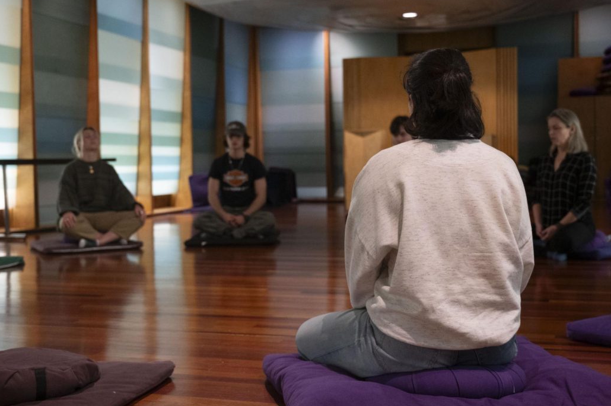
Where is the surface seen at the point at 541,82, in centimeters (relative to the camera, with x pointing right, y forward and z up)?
(353, 1048, 181)

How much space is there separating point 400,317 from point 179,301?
194 cm

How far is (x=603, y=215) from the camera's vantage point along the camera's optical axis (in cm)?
771

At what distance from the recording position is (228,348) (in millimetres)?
2700

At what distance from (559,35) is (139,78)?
20.0 ft

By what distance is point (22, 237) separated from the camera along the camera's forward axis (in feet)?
20.7

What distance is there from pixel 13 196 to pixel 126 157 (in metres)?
1.70

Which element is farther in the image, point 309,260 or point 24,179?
point 24,179

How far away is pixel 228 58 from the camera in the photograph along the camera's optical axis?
10.6m

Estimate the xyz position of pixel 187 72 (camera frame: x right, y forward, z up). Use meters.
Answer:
(-1.61, 9.63, 1.79)

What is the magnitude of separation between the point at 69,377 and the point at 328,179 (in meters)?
9.15

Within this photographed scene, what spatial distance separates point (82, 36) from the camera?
7547 millimetres

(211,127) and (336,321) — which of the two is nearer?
(336,321)

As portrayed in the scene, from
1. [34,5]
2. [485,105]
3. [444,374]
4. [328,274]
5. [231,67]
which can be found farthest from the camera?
[231,67]

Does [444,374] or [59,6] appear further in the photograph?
[59,6]

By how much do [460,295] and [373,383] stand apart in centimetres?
36

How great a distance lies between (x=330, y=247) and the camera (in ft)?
18.4

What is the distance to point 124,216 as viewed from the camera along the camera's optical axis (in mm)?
5768

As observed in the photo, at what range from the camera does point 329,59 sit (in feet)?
36.3

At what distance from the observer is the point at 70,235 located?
553cm

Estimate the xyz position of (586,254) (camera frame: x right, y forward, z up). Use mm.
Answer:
(1891, 4717, -347)

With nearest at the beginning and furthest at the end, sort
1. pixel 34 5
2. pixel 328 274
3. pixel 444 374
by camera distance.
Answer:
pixel 444 374 < pixel 328 274 < pixel 34 5

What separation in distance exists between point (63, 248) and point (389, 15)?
5.04 m
